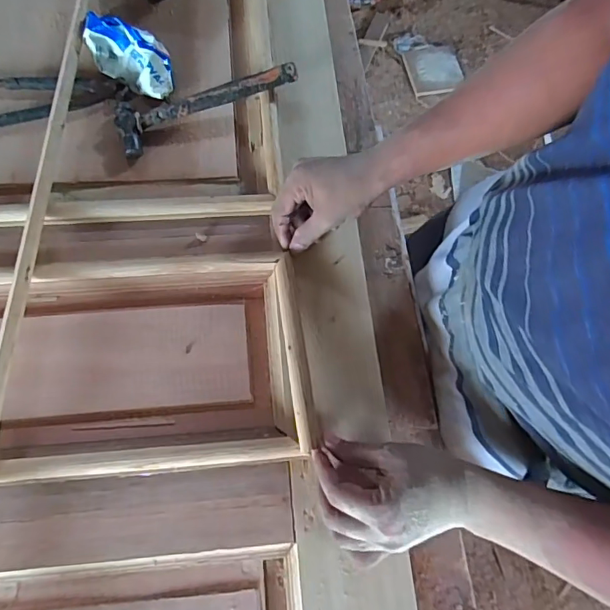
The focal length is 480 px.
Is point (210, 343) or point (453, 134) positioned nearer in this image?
point (453, 134)

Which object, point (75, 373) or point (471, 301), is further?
point (75, 373)

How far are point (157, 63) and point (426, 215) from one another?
1.15 metres

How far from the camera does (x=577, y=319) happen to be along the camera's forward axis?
0.32m

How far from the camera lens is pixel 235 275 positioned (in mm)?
564

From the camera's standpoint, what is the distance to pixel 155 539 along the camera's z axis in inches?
18.76

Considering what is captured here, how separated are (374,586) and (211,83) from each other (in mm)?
629

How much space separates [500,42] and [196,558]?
2148 mm

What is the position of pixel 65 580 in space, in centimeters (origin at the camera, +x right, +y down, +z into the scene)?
(-22.9, 25.9, 47.0)

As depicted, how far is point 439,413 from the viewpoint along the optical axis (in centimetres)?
62.8

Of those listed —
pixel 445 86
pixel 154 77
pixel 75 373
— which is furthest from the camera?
pixel 445 86

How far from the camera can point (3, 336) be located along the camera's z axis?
47.5 cm

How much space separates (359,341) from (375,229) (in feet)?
0.67

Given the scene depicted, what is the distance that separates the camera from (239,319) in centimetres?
54.9

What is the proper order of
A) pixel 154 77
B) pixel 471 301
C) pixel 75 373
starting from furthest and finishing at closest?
1. pixel 154 77
2. pixel 75 373
3. pixel 471 301

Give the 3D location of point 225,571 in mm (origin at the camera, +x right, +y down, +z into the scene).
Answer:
(-80, 254, 491)

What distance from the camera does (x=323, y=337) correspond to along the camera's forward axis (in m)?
0.55

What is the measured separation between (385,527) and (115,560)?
25.6 cm

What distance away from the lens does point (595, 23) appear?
0.39 meters

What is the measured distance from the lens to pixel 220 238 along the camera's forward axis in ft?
1.86

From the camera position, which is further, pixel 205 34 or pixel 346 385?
pixel 205 34

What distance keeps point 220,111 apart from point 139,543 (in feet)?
1.65

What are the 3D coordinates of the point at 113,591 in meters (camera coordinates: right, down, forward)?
(-0.184, 0.268, 0.473)
